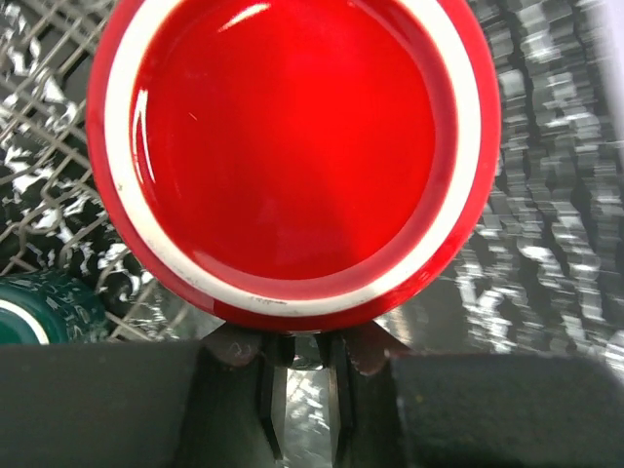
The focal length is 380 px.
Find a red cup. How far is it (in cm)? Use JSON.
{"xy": [293, 151], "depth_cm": 8.1}
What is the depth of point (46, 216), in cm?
28.1
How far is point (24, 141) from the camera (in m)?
0.276
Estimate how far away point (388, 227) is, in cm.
8.2
